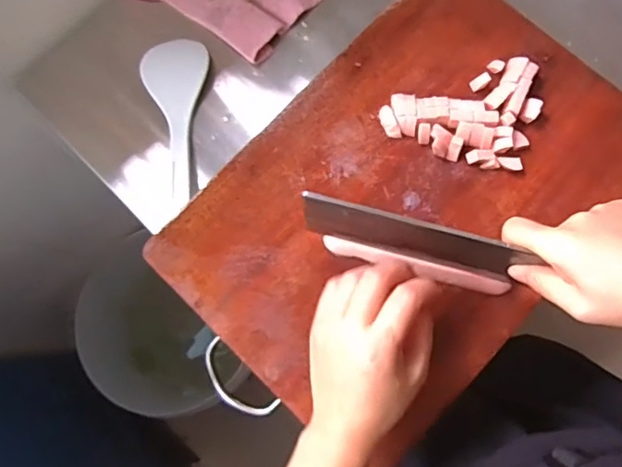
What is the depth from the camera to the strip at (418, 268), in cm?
45.6
